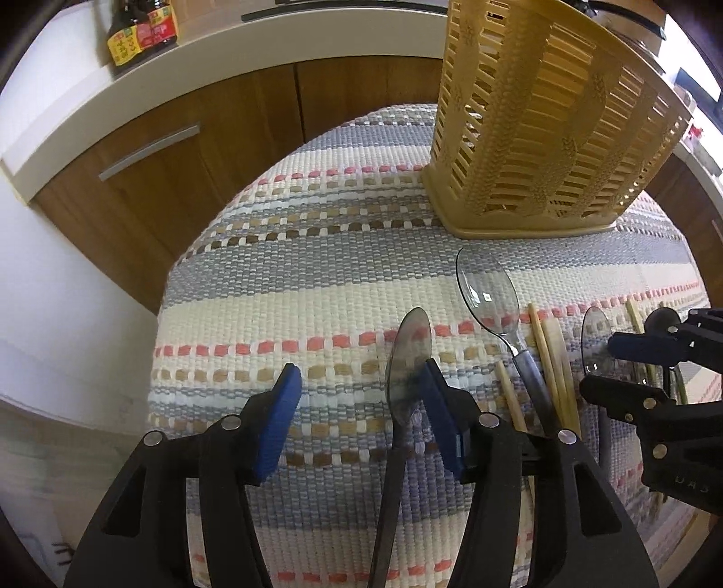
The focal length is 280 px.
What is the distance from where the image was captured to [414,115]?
0.641ft

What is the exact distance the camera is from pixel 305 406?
108 millimetres

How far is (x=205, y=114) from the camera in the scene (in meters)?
0.18

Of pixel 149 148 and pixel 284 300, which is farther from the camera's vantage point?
pixel 149 148

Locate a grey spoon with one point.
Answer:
(409, 357)

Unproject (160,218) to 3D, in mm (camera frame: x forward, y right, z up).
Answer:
(268, -250, 101)

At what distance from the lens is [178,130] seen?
0.597 feet

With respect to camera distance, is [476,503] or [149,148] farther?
[149,148]

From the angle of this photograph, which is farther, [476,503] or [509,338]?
[509,338]

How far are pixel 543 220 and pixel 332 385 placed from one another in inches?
5.68

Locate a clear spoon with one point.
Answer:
[486,294]

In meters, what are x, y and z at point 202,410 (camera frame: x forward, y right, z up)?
(0.107, -0.075, -0.051)

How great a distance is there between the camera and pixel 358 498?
0.09 meters

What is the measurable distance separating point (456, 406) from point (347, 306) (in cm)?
6.5

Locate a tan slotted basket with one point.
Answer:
(542,135)

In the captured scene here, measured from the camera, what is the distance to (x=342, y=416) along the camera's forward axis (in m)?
0.11

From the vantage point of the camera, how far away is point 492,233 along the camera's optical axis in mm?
139

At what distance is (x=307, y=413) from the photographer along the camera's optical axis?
0.352ft

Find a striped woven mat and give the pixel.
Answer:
(316,281)

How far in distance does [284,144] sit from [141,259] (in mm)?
275

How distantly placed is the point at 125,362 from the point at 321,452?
475 millimetres
